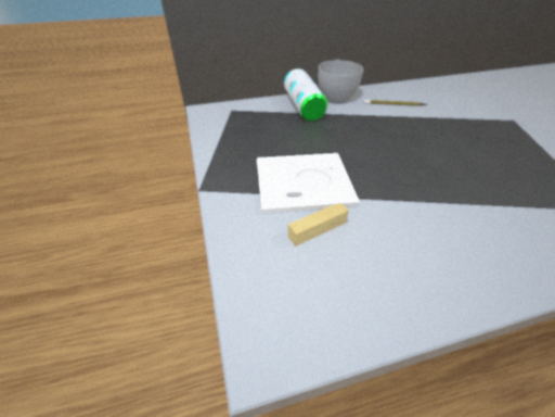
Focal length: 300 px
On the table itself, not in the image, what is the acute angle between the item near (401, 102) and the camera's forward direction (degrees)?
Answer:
84
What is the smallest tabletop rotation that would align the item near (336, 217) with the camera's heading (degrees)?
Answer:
60
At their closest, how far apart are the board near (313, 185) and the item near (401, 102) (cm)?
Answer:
21.6
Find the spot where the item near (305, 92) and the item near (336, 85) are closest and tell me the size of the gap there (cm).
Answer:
1.3
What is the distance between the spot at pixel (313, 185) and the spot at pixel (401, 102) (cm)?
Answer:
33.4
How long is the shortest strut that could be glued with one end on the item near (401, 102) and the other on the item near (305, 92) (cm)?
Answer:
10.1
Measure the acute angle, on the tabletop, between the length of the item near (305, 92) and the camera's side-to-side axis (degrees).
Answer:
78
